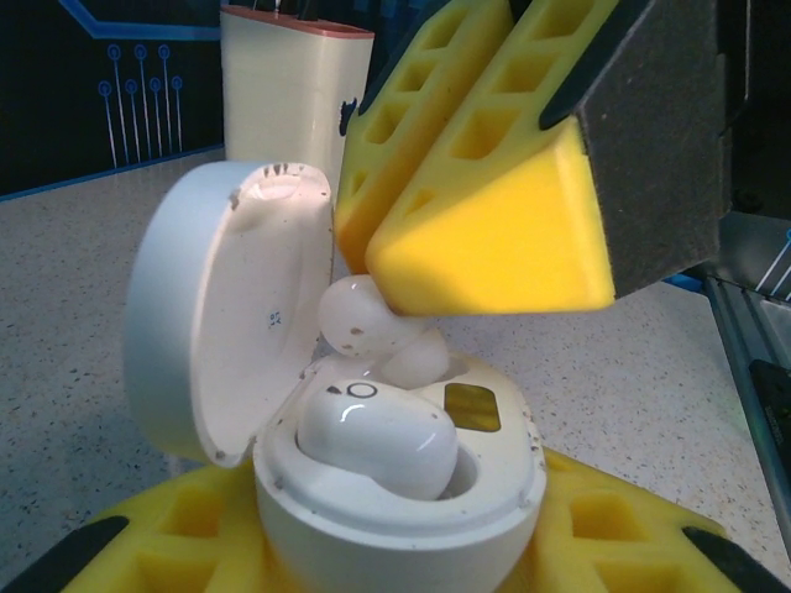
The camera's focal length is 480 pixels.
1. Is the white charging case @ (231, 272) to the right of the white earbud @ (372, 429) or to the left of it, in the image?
left
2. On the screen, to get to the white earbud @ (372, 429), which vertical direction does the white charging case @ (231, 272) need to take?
down
